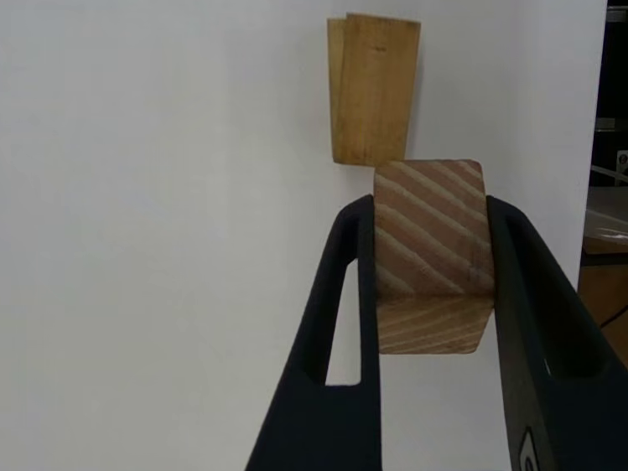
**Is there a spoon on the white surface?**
No, there isn't.

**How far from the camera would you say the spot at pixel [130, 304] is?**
~11.5 inches

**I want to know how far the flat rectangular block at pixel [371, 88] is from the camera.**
~8.9 inches

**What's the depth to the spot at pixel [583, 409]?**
~2.7 inches

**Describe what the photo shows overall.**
A dark gripper is holding a wooden block with diagonal light and dark stripes over a plain white surface. More plain wood lies on the surface beyond it. Past the surface's right edge there is a dark, cluttered area.

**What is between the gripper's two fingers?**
A striped wooden block.

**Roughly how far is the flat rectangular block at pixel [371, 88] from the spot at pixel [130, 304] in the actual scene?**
~6.5 inches

